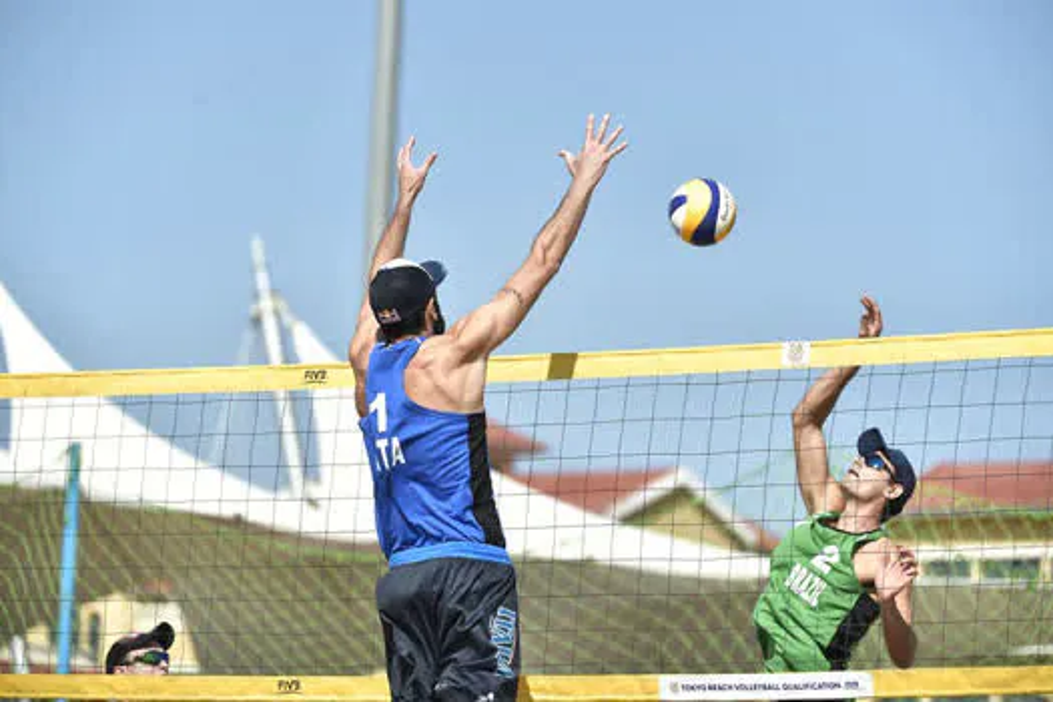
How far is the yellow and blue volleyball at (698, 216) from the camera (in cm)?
1514.8
